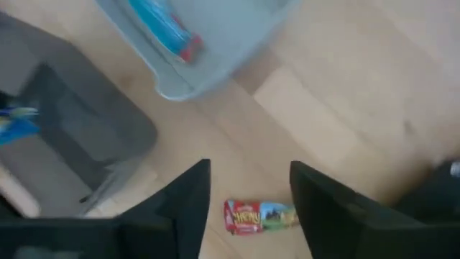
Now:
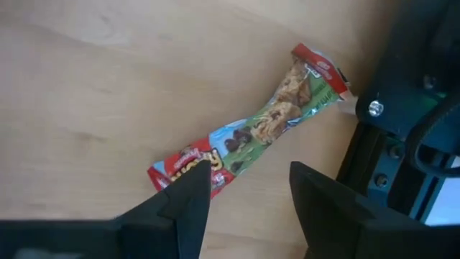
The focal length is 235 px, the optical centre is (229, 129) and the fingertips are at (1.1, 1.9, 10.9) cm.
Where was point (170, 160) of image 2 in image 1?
[237, 204]
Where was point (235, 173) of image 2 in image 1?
[265, 229]
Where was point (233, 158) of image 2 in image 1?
[268, 222]
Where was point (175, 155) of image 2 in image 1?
[240, 203]
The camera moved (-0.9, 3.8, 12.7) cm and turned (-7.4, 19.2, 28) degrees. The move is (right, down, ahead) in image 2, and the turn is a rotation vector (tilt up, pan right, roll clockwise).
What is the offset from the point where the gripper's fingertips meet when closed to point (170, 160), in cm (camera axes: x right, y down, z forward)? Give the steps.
Match in image 1: (237, 204)
Lens distortion: small
Corrected for the turn = (237, 204) rotated by (7.4, -19.2, -28) degrees = (188, 180)
Shift in y = 180 - 160 = 20 px
Pixels from centre = 180 - 129 = 51 px
Depth = (focal length * move down - pixels from centre * move ahead) / shift = (235 * 3.8 - 51 * 12.7) / 20 = (893 - 647.7) / 20 = 245.3 / 20 = 12.3 cm
Right of the camera = (x - centre x) * depth / focal length = (170 - 229) * 12.3 / 235 = -3.1 cm
Down from the camera = (y - centre y) * depth / focal length = (160 - 129) * 12.3 / 235 = 1.6 cm
From the fingertips = (right, down, depth) - fingertips = (-3.1, 1.6, 12.3) - (1.1, 1.9, 10.9) = (-4.2, -0.3, 1.4) cm
Is that point where the fingertips would close? maybe
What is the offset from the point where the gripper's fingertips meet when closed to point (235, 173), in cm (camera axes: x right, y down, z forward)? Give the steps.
Match in image 1: (265, 229)
Lens distortion: small, but the shift is too small to rely on once the turn is undone
Estimated depth ≈ 13.5 cm
Right of the camera = (x - centre x) * depth / focal length = (235 - 229) * 13.5 / 235 = 0.3 cm
Down from the camera = (y - centre y) * depth / focal length = (173 - 129) * 13.5 / 235 = 2.5 cm
From the fingertips = (right, down, depth) - fingertips = (0.3, 2.5, 13.5) - (1.1, 1.9, 10.9) = (-0.8, 0.6, 2.6) cm
Is that point where the fingertips would close? no
